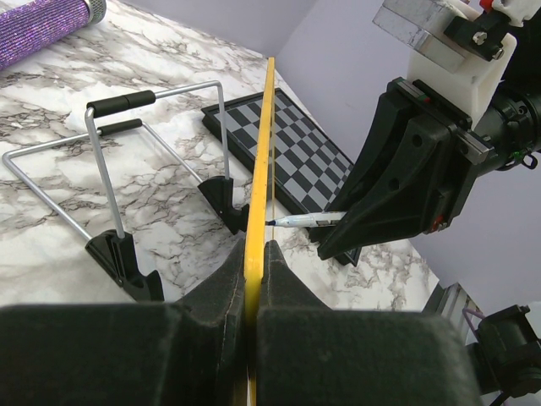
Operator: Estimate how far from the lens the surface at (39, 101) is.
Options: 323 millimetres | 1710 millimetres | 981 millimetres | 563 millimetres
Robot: 323 millimetres
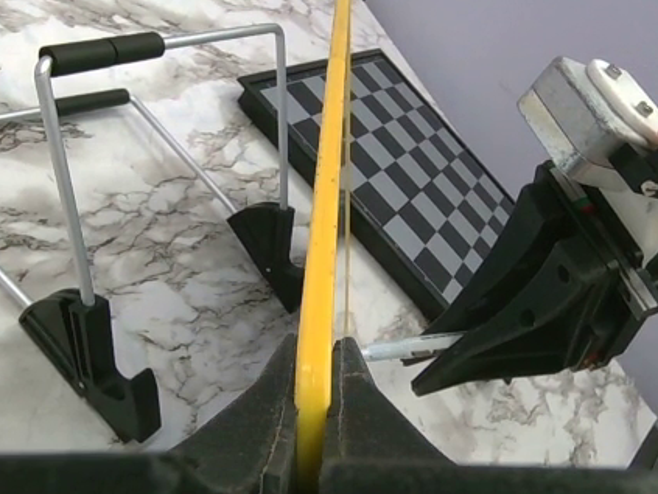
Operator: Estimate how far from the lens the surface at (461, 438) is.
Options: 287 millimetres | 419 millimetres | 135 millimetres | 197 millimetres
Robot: 419 millimetres
